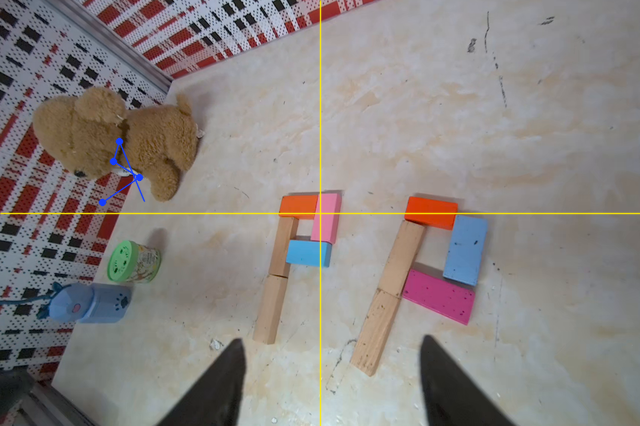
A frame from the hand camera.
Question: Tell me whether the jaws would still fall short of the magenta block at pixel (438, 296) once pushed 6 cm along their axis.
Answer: Yep

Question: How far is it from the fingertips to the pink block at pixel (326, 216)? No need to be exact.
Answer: 23 cm

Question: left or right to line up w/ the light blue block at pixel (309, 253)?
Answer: Left

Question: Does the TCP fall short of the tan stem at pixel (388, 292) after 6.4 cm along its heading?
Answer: Yep

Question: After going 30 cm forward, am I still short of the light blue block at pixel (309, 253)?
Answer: Nope

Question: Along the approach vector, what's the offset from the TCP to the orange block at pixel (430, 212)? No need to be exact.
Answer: 18 cm

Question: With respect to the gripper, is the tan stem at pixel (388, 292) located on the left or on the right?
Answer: Right

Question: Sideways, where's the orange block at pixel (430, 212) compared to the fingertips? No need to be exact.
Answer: Right: 11 cm

